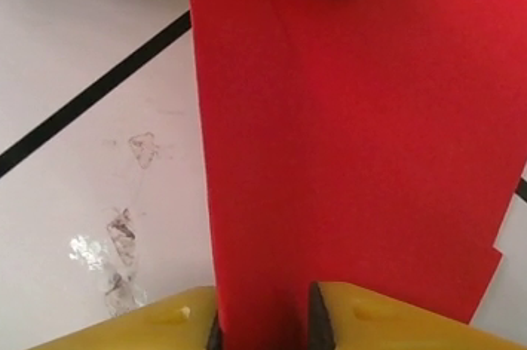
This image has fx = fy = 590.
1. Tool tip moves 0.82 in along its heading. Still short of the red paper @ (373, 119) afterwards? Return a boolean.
true
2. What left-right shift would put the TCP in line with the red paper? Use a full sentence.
Relative to the jaws, the side-to-side position of the red paper is 0.8 in to the right.
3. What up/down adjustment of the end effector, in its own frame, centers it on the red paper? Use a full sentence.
Seen from the wrist camera, the red paper sits off the gripper axis vertically, at 0.6 in up.
